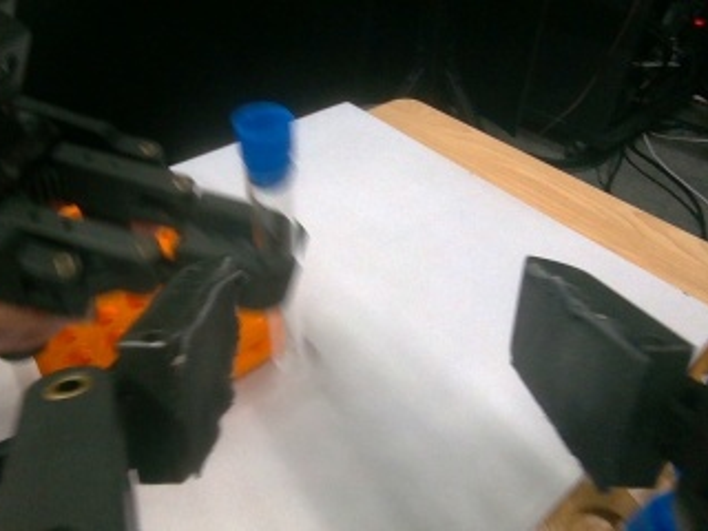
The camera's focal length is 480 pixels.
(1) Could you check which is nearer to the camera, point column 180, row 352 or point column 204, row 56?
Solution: Point column 180, row 352
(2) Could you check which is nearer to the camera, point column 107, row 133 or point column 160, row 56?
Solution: Point column 107, row 133
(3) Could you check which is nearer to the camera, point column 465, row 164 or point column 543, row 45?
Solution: Point column 465, row 164
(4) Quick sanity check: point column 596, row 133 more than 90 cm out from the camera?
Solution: Yes
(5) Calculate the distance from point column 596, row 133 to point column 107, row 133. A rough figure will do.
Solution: 162 cm
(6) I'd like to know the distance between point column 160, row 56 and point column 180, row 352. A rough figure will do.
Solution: 112 cm
